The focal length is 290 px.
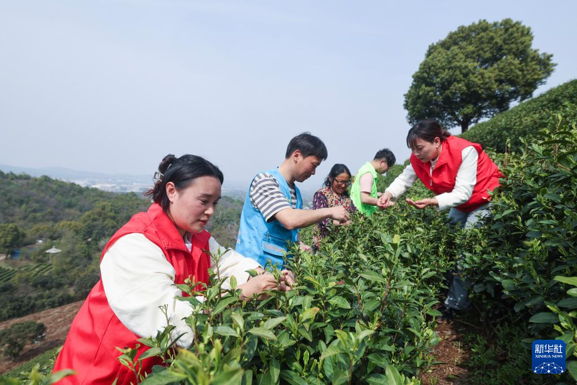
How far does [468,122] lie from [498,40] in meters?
7.60

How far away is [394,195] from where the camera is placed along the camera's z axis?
13.7ft

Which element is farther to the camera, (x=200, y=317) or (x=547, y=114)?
(x=547, y=114)

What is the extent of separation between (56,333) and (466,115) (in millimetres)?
56101

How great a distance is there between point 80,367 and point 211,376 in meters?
1.27

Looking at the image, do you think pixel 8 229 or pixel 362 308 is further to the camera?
pixel 8 229

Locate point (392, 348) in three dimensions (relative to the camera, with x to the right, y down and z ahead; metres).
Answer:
(0.39, 0.58, 1.08)

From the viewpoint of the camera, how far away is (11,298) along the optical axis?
5094 cm

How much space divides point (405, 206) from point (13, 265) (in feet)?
298

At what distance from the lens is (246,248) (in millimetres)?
2744

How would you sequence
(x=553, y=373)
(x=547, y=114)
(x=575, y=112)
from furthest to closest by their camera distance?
(x=547, y=114)
(x=575, y=112)
(x=553, y=373)

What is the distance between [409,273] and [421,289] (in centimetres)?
14

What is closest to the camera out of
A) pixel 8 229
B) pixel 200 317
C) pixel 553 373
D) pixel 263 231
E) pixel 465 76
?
pixel 200 317

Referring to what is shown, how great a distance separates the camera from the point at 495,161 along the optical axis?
14.6 ft

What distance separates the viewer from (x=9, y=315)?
158 ft

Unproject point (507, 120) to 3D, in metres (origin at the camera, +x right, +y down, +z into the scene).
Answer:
(6.30, -2.06, 8.45)

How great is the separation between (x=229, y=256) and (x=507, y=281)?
6.04 feet

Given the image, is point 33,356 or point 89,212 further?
point 89,212

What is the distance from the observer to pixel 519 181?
7.97 feet

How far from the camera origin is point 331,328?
3.89 ft

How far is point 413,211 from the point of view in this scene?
156 inches

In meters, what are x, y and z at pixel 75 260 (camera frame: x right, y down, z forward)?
(-44.54, 14.26, 61.34)

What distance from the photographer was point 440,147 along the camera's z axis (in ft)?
10.8
